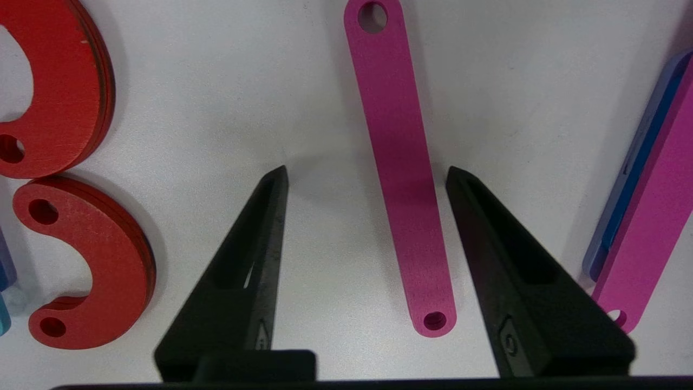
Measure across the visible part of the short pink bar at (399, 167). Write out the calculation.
Real size: about 1.8 cm
Endpoints: (377, 172), (430, 161)
Apparent size = sqrt((430 - 377)^2 + (172 - 161)^2) = 54 px
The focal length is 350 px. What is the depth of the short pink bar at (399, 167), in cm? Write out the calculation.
Distance = focal length * real size / apparent size = 350 * 1.8 / 54 = 11.7 cm
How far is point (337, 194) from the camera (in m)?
0.127
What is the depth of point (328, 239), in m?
0.133
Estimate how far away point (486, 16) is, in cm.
10.9
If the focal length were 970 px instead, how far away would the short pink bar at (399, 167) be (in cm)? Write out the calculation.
Distance = focal length * real size / apparent size = 970 * 1.8 / 54 = 32.3 cm
